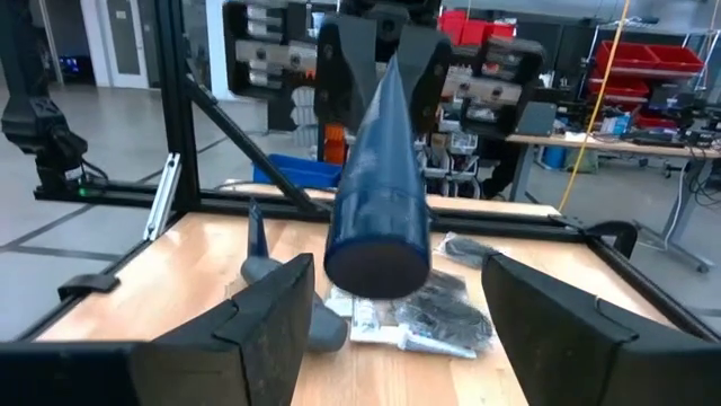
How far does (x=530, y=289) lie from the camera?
0.081m

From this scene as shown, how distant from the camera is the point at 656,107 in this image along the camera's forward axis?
4037mm

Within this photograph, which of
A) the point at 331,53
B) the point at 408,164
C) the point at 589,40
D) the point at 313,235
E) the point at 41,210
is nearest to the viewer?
the point at 408,164

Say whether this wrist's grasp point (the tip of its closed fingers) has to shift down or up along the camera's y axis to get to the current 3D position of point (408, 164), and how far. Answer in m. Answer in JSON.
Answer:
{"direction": "up", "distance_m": 0.031}

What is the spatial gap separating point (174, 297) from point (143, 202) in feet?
0.992

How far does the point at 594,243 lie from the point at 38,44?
101.7 centimetres

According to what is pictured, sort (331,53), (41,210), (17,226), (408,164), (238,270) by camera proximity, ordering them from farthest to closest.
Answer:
(41,210) > (17,226) > (238,270) > (331,53) > (408,164)

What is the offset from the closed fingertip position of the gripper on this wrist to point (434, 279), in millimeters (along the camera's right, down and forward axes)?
(84, 78, 378)

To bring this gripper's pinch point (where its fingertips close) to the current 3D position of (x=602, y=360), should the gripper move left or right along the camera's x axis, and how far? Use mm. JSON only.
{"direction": "right", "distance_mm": 29}

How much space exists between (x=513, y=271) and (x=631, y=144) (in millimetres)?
2525

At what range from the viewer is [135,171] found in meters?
3.046

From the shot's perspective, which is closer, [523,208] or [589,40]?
[523,208]

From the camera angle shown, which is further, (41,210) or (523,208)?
(41,210)

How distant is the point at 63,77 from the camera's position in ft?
16.660

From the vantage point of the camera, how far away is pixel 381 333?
0.390 m

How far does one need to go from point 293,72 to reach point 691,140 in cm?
284.2

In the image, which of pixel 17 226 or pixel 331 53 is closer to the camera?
pixel 331 53

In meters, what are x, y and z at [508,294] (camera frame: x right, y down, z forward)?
(0.036, 0.022, 0.090)

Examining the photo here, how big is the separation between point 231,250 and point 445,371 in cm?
34.9

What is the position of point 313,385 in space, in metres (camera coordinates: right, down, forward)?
(-0.045, 0.164, 0.336)

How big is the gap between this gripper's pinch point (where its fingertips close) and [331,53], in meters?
0.135

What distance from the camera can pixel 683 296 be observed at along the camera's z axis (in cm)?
205.8

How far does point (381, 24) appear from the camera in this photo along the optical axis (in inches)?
7.94

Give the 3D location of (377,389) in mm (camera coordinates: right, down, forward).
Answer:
(14, 169, 337)

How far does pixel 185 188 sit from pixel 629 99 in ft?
16.409

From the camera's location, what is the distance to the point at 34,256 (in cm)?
197.3

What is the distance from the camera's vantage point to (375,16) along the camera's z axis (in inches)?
8.04
